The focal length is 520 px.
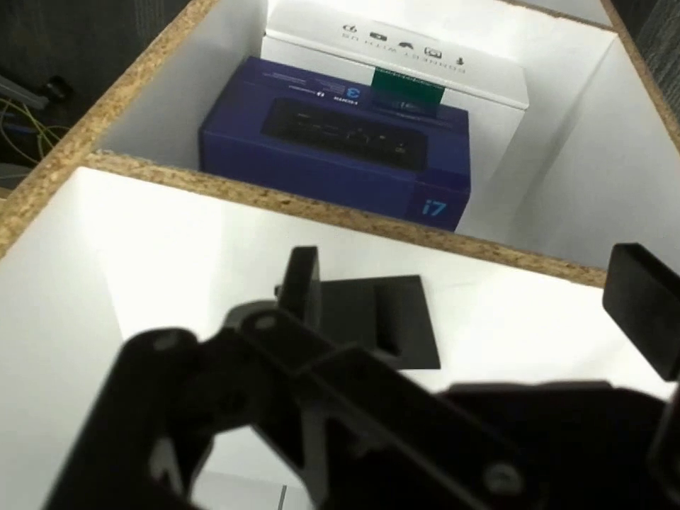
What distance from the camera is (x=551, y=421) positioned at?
8.5 centimetres

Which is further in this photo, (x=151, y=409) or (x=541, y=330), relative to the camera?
(x=541, y=330)

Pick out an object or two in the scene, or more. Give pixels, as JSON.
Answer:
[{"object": "white box", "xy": [394, 42]}, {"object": "blue box", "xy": [337, 142]}]

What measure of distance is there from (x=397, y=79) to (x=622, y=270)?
300mm

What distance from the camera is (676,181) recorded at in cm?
27.7

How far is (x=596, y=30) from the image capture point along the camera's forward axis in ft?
1.365

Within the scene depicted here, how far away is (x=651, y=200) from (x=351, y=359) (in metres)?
0.278

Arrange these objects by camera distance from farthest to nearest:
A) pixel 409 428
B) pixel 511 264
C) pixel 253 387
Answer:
pixel 511 264
pixel 253 387
pixel 409 428

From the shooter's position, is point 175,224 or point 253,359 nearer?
point 253,359

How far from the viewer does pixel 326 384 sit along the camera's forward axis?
8.6 centimetres

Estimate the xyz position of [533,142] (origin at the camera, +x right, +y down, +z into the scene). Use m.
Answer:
(0.181, -0.105, 0.475)

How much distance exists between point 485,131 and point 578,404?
0.370 m

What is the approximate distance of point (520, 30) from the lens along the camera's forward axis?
42.3cm

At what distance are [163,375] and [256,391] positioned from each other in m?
0.018

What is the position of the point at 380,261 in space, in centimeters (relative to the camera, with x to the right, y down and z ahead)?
(1.7, 0.3, 21.4)

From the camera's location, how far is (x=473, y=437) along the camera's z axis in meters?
0.073

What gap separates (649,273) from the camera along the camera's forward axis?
0.128 metres

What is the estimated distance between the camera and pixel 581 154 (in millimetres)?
407
